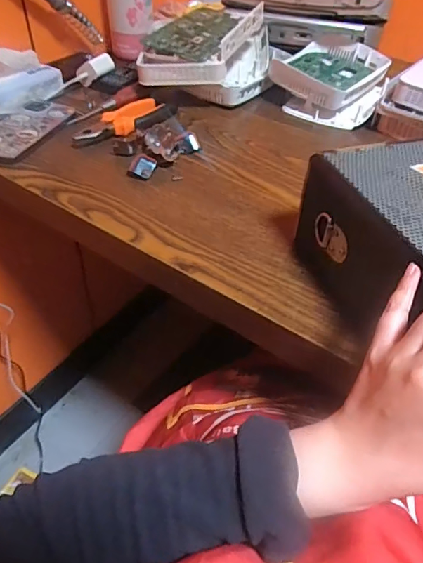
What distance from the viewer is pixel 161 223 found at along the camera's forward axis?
1.433 ft

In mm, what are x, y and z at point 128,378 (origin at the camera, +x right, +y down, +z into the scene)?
(-219, 256, 1160)

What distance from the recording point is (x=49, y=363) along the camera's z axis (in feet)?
3.321

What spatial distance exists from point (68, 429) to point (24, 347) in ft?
0.961

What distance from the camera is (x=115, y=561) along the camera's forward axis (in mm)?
239

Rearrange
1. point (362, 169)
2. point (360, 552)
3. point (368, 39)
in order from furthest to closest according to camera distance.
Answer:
point (368, 39) > point (362, 169) > point (360, 552)

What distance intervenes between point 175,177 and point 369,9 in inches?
17.09

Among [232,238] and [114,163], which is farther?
[114,163]

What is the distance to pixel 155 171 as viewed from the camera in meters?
0.489

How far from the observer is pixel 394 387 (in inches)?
9.12

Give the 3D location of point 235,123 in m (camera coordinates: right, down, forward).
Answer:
(0.032, -0.214, 0.596)

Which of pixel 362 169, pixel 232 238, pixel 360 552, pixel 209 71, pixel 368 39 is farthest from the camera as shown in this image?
pixel 368 39

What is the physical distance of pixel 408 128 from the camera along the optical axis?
0.566m

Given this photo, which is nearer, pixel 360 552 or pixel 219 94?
pixel 360 552

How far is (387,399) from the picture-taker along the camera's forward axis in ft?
0.769

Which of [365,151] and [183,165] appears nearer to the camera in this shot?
[365,151]

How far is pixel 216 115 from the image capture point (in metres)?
0.605

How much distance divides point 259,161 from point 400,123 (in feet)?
0.661

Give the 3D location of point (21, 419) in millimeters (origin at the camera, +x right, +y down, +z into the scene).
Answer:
(-430, 313, 998)

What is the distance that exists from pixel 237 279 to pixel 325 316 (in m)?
0.081

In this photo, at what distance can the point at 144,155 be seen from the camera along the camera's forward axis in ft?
1.598

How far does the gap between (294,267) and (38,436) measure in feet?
2.876

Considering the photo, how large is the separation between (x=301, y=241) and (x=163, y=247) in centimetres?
12.7
